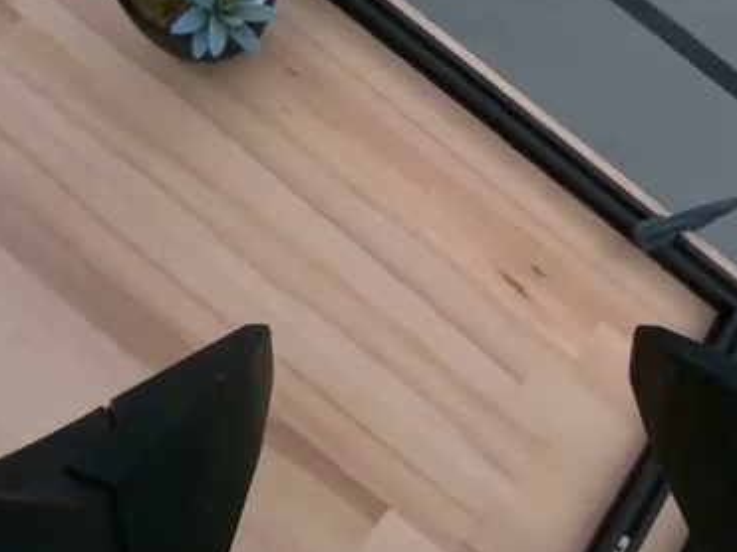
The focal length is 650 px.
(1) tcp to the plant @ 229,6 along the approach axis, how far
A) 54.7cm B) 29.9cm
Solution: B) 29.9cm
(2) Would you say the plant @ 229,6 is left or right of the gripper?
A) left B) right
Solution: A) left
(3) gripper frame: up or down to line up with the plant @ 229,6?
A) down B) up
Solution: B) up
